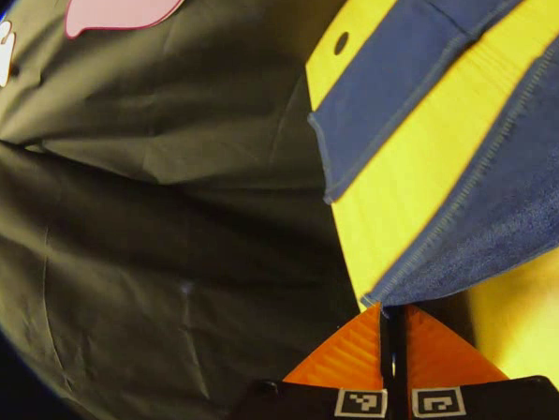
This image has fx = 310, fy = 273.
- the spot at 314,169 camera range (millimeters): 896
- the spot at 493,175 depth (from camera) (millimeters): 172
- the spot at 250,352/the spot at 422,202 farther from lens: spot at 250,352
